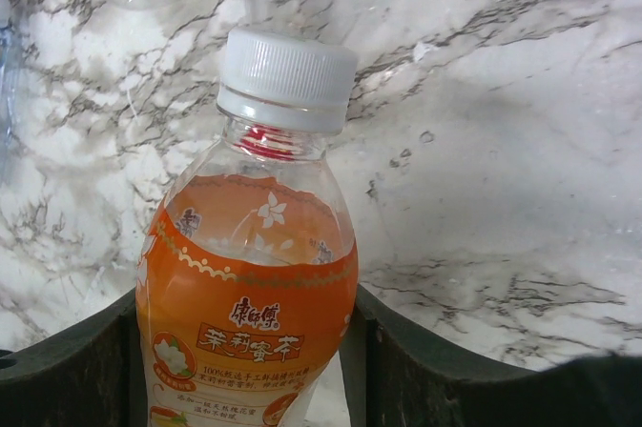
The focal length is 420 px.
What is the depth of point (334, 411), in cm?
25.7
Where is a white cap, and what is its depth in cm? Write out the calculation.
Position in the image: (289, 75)
Edge pixels: (223, 70), (349, 94)
Span in pixels = √((349 - 223)² + (94 - 70)²) = 128 px
Actual span ≈ 3.0 cm
Depth = focal length · actual span / span in pixels = 420 · 3.0 / 128 = 9.8 cm
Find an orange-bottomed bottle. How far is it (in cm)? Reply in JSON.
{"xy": [246, 285], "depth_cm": 8.9}
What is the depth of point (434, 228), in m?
0.195
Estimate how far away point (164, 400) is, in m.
0.107
